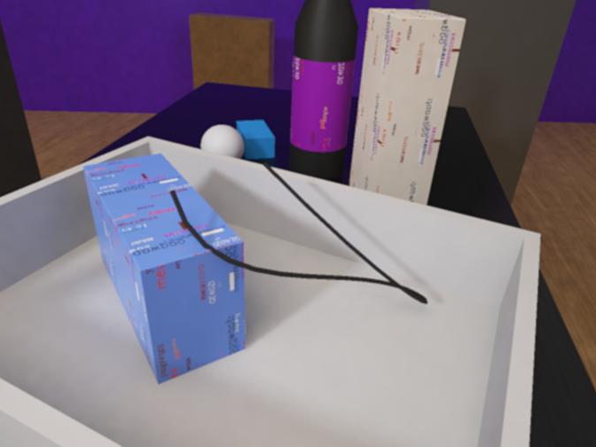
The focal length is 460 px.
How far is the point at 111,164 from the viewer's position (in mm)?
383

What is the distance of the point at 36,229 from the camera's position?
0.399 meters

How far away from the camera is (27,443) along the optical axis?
8.35 inches

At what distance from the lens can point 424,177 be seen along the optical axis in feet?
1.737

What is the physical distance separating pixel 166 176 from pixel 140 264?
0.121 m

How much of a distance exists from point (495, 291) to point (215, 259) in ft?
0.810

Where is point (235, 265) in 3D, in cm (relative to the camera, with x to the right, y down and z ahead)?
(-4.0, 2.7, 29.8)

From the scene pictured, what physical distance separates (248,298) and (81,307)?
0.134m

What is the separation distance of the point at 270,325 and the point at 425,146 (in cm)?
27.4

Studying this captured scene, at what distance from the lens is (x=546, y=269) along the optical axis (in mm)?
1935

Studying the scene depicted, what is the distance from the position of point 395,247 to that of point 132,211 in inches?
8.93

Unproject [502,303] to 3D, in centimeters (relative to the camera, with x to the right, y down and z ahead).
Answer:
(17.1, 6.7, 38.2)

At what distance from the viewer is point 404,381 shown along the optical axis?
32.1 cm

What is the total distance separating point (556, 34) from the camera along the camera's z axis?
116.8 centimetres

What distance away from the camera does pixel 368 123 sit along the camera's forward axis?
520 millimetres

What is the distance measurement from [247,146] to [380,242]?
29.7cm

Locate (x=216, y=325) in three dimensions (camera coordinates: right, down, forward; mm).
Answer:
(-55, 70, 314)

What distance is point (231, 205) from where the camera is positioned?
0.483 m
